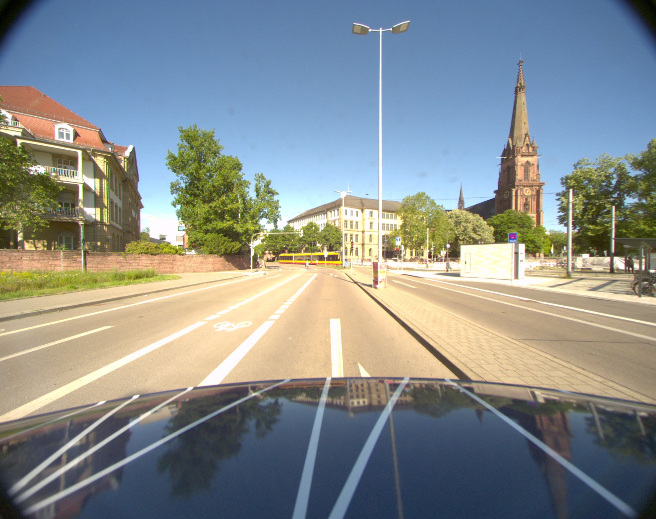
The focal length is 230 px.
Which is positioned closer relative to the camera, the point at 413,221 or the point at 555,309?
the point at 555,309

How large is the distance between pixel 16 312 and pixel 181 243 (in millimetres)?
81355

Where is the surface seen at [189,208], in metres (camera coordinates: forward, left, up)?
(35.11, 21.36, 8.09)

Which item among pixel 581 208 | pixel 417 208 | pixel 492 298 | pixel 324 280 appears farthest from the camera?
pixel 417 208

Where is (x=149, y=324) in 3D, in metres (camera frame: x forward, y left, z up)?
(6.46, 5.05, -1.75)

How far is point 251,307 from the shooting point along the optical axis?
851cm

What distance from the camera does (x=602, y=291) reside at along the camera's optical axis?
12096 mm

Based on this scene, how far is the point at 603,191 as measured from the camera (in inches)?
1750

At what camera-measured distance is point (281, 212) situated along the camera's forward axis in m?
34.5

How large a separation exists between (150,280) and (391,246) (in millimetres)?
64639

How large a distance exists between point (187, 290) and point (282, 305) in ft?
28.5

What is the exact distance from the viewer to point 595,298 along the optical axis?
32.5ft

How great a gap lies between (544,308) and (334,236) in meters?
59.4

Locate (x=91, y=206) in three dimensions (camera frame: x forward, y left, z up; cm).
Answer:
(2922, 3013, 704)

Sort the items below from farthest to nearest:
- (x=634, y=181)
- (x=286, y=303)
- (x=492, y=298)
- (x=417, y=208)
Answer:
(x=417, y=208)
(x=634, y=181)
(x=492, y=298)
(x=286, y=303)

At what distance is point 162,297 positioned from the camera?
11554 millimetres

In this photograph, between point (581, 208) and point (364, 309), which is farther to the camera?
point (581, 208)

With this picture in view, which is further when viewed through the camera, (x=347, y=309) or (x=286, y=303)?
(x=286, y=303)

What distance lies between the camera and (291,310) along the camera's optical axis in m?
7.87

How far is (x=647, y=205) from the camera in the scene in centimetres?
3334

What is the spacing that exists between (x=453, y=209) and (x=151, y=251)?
240 ft

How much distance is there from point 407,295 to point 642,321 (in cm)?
650

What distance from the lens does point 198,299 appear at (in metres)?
10.6
